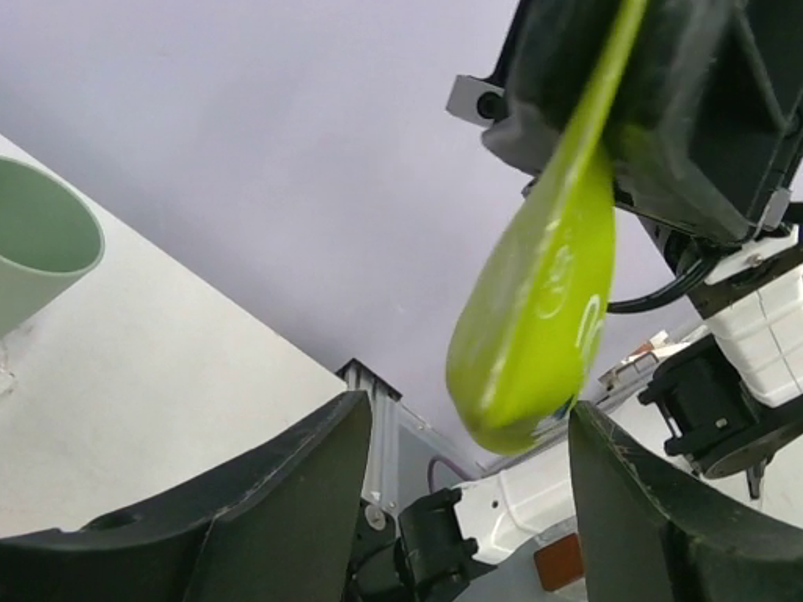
(1) how far till the fingertips are even with the cup near (46, 238)
Tell me briefly.
Solution: Still 22.0cm.
(2) The cup near (46, 238): left or right of the hand? Tell me briefly.
Solution: Going by the photo, left.
